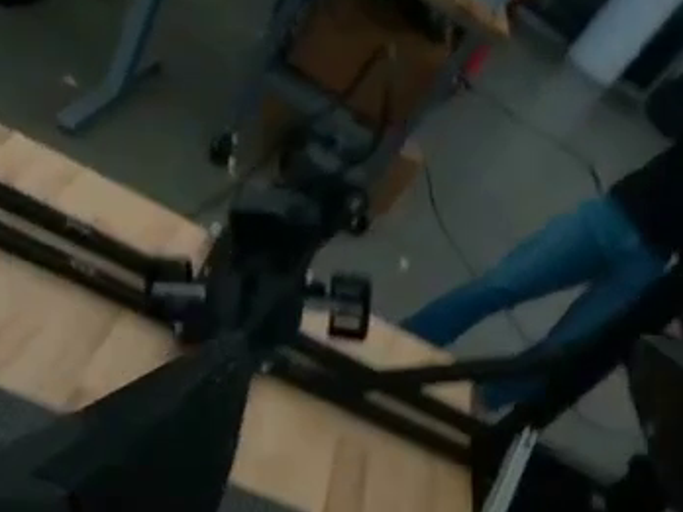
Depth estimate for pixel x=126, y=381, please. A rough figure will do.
Looks like 67 centimetres.
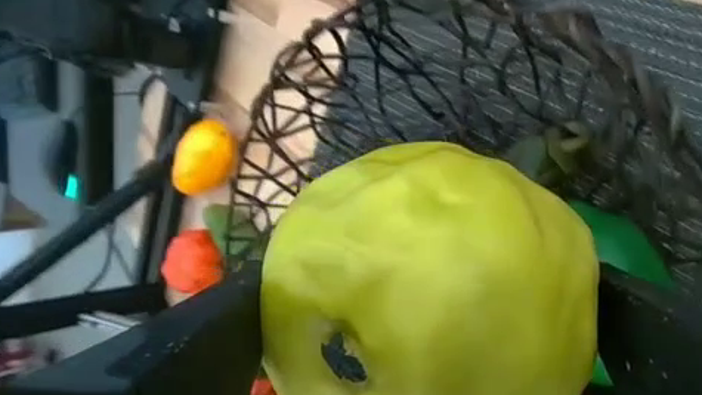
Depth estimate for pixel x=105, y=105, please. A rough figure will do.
Looks like 81 centimetres.
